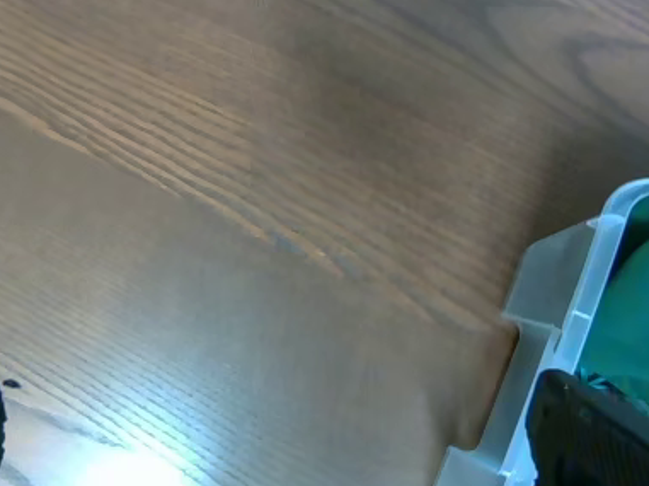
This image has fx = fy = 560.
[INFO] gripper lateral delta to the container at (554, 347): Right 16 cm.
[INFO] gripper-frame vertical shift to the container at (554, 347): Down 12 cm.
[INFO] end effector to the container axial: 16 cm.
